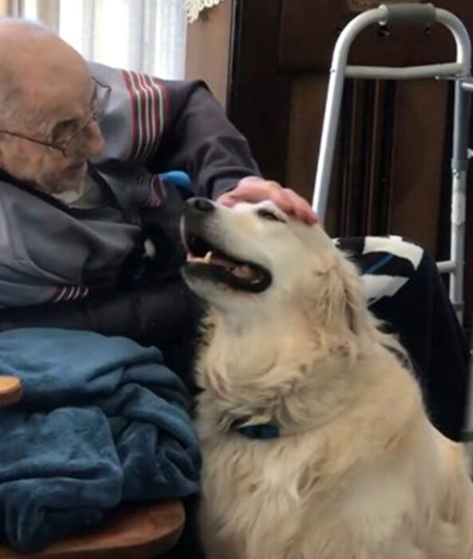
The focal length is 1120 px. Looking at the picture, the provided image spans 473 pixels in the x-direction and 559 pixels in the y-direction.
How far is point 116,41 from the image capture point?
116 inches

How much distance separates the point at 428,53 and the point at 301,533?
1693mm

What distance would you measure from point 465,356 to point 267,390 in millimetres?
630

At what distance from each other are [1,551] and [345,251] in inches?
34.8

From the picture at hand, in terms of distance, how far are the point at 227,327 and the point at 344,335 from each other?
0.16m

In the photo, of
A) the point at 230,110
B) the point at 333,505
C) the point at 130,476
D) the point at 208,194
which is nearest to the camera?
the point at 130,476

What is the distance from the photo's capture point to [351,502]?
1.46 meters

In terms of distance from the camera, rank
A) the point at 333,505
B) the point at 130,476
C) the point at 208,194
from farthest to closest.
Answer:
the point at 208,194 > the point at 333,505 > the point at 130,476

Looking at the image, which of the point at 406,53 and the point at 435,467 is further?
the point at 406,53

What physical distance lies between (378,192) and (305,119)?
304 millimetres

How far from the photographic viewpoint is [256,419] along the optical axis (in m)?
1.51

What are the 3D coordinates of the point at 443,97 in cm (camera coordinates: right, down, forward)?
(54, -47, 291)

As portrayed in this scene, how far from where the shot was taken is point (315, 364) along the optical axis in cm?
148

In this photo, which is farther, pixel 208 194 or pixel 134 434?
pixel 208 194

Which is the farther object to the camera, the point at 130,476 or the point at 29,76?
the point at 29,76

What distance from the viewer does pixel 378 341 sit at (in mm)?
1563

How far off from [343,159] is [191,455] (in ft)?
5.57

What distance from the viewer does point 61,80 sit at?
148cm

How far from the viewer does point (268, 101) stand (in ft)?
8.98

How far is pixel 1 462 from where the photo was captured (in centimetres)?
119

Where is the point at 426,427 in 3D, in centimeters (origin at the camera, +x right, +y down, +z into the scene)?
(26, 21, 155)

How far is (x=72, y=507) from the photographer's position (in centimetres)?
115

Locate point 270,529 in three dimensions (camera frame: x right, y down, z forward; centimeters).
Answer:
(4, 33, 147)
